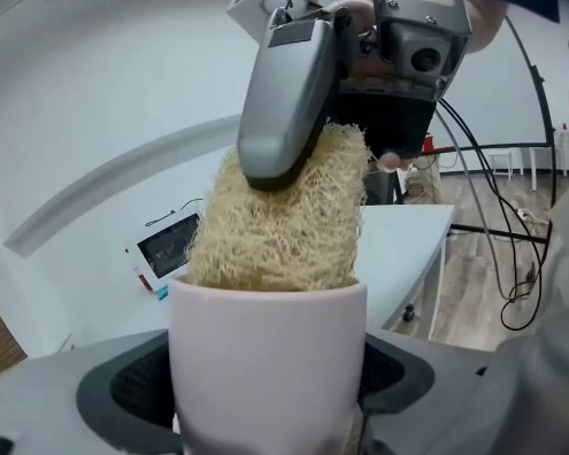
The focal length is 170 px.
[request] What's farther from the viewpoint: the surface at (x=189, y=126) or the surface at (x=246, y=222)?
[reply] the surface at (x=189, y=126)
[request] Please tell me the depth of the tan loofah sponge at (x=279, y=223) as seen from the camera.
[reply] 6.6 centimetres
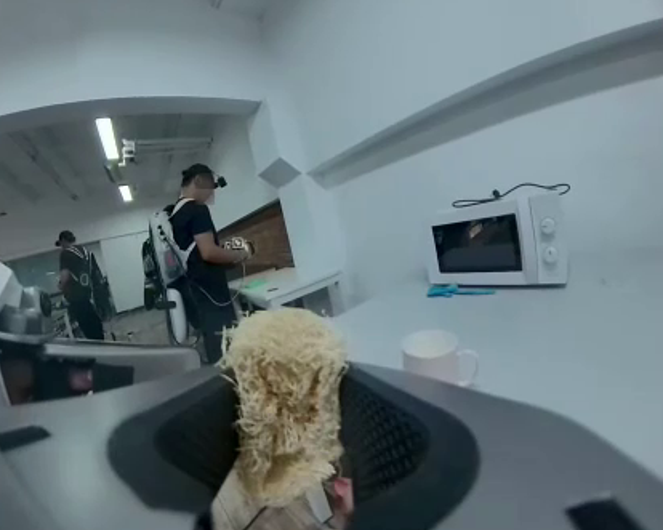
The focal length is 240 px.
[request] What's farther from the viewpoint: the cup at (x=436, y=357) or the scrubber at (x=284, y=399)?
[reply] the cup
[request] Please tell me the depth of the surface at (x=303, y=340) as seen from the camera.
[reply] 10.5 centimetres
